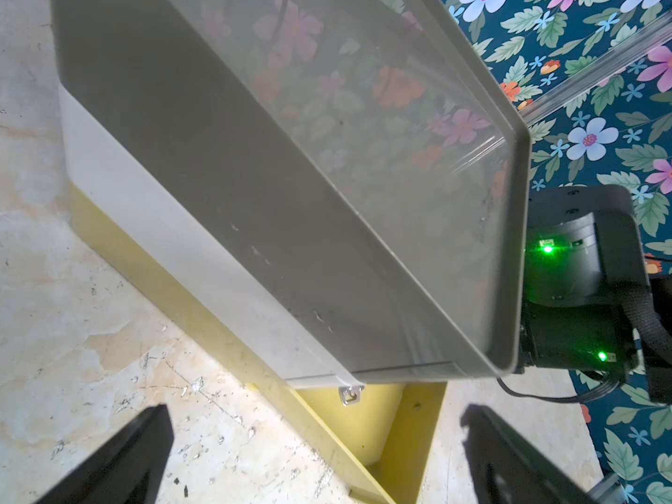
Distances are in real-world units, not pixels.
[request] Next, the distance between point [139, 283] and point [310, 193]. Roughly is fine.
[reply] 20 centimeters
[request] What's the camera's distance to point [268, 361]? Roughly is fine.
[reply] 20 centimeters
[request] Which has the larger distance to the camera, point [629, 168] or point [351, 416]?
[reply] point [629, 168]
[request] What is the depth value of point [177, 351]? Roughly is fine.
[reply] 24 centimeters
